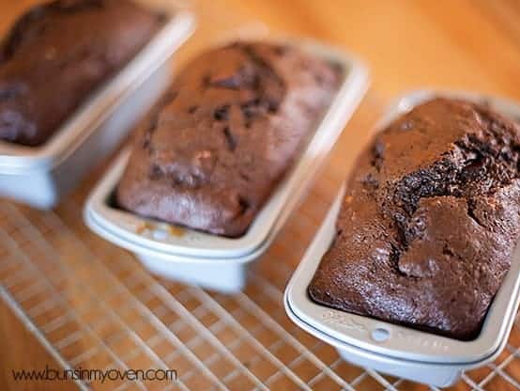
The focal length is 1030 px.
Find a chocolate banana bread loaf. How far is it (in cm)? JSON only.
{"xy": [432, 219], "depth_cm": 44.0}
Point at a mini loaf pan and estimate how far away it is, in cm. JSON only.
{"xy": [417, 342], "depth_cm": 42.2}
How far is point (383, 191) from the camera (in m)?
0.46
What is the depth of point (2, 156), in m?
0.52
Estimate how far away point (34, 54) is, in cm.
56.3
